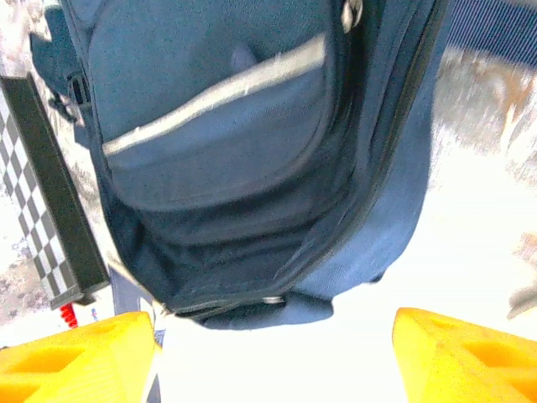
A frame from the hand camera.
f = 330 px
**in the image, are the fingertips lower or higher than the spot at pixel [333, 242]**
lower

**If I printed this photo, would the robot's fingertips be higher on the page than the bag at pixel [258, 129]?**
no

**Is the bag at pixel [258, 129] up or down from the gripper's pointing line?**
up

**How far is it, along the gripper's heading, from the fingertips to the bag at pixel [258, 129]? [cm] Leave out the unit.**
10.6

